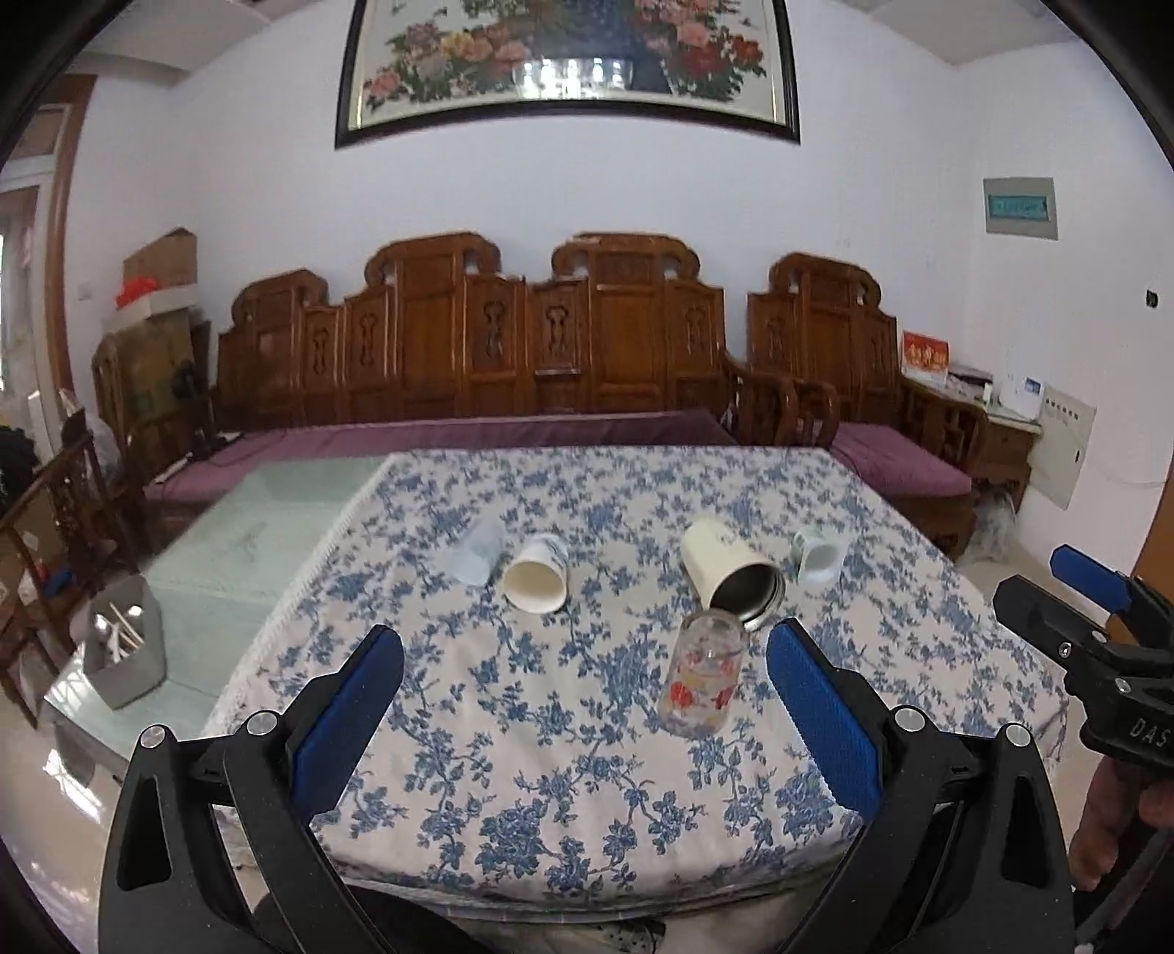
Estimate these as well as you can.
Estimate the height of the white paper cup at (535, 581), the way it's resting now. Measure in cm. Approximately 6.5 centimeters.
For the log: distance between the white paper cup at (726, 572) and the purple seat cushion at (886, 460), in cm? Approximately 106.1 centimeters.
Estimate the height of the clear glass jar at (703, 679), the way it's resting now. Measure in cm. Approximately 10.3 centimeters.
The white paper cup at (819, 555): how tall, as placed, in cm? Approximately 5.6 centimeters.
